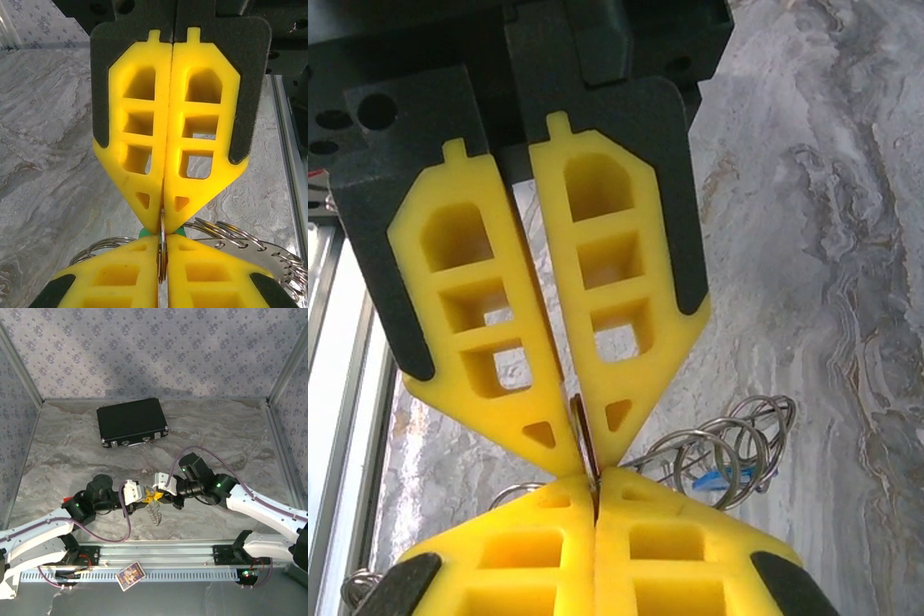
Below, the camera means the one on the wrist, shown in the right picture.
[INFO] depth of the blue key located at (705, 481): 252 millimeters.
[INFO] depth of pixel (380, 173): 76 millimeters.
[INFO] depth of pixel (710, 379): 285 millimeters.
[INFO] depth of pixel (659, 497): 79 millimeters.
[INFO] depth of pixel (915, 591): 240 millimeters.
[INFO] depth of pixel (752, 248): 331 millimeters.
